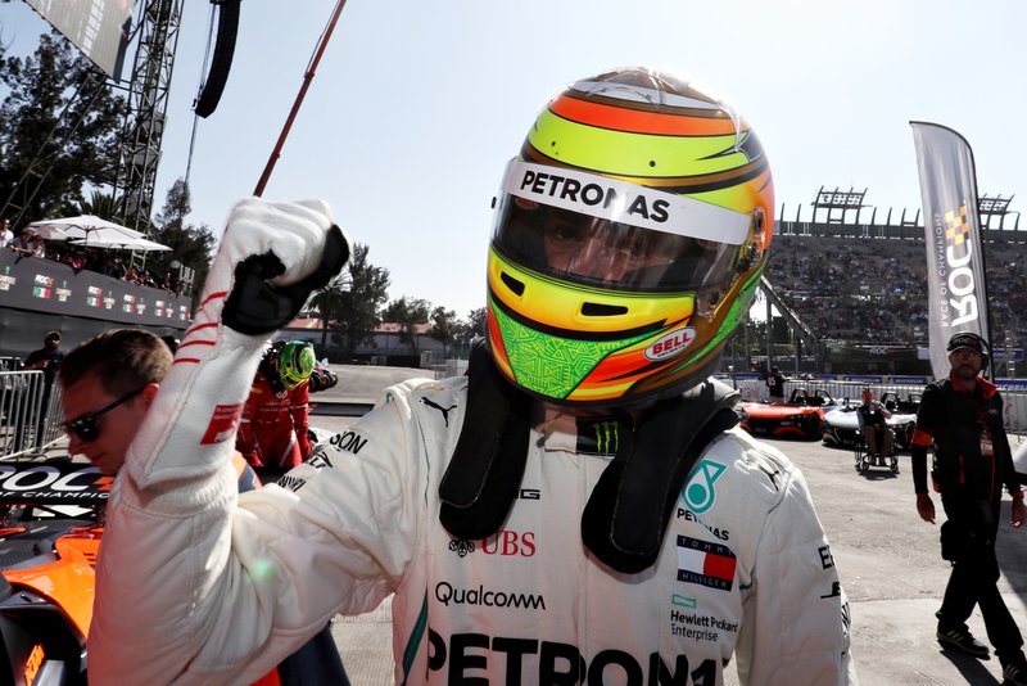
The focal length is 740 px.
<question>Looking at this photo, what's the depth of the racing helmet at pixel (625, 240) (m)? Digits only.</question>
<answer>0.687</answer>
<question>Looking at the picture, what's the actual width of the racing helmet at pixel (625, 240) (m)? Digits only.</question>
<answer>0.254</answer>
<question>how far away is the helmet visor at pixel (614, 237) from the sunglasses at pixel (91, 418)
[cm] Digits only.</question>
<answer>71.0</answer>
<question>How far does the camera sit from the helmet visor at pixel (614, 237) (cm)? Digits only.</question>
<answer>68.6</answer>
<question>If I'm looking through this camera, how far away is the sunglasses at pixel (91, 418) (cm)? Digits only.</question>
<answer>94.8</answer>
